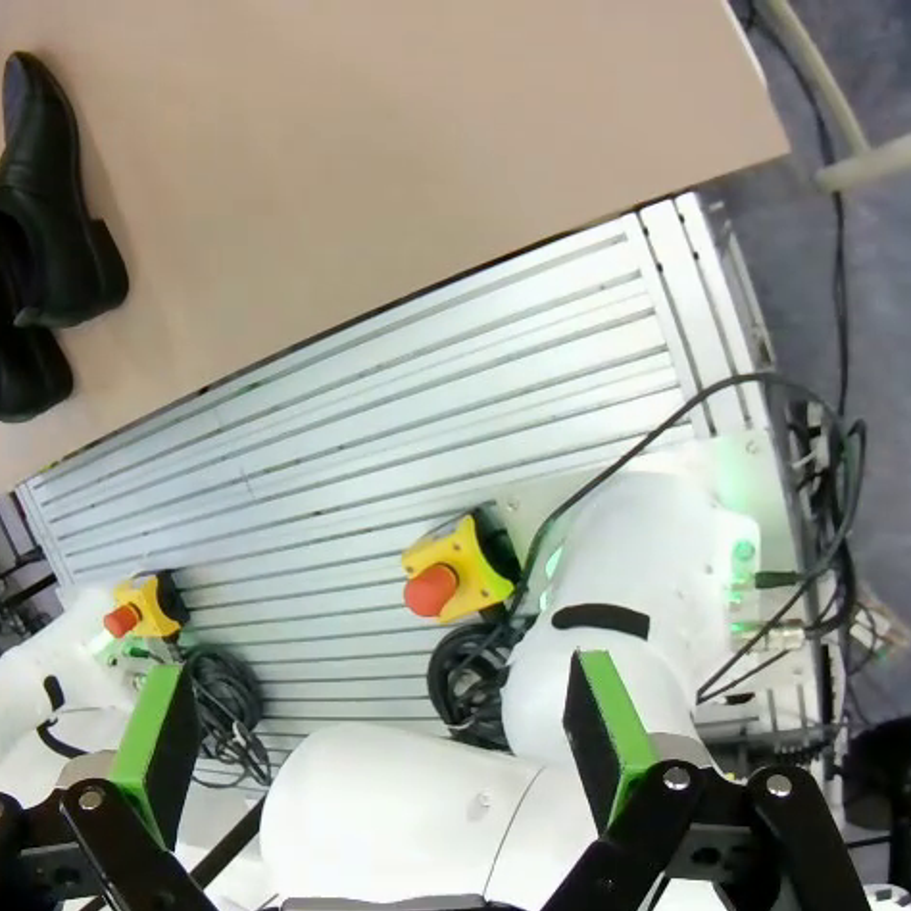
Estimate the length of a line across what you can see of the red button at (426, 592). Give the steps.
True span ≈ 4.7 cm
Endpoints: (414, 609), (447, 567)
Span in the image = √((447 − 414)² + (609 − 567)²) = 53 px
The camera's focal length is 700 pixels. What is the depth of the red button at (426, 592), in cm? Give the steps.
Distance = focal length × true span / span in the image = 700 × 4.7 / 53 = 62.1 cm
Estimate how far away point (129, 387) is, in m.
0.611
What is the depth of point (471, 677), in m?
0.690
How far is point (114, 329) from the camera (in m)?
0.593
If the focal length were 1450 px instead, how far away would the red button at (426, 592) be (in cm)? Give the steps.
Distance = focal length × true span / span in the image = 1450 × 4.7 / 53 = 128.6 cm
